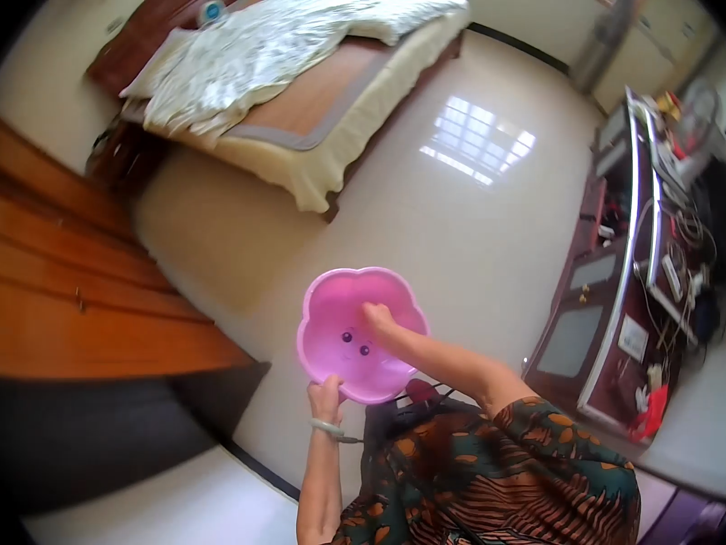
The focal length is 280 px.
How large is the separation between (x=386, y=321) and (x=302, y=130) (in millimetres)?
750

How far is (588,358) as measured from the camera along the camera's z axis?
0.657m

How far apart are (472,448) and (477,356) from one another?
132mm

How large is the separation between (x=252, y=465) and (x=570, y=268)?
1.917m

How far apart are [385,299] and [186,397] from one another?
3.559 feet

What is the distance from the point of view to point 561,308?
977 millimetres

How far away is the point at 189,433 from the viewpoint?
37.52 inches

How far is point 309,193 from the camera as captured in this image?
41.91 inches

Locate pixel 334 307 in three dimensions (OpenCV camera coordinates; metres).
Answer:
(-0.063, 0.076, 0.601)

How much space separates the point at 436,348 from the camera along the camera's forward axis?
15.87 inches

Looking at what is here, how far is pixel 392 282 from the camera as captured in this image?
581 mm

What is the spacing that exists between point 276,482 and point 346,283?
1.230 meters

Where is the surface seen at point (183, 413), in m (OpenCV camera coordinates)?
(-0.832, 0.638, 0.963)

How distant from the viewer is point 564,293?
1021mm

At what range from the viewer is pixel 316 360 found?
0.565 meters

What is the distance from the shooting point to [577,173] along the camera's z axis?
137.7cm

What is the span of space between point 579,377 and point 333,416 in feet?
2.601

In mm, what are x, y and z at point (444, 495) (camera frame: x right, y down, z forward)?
(77, 216, 197)
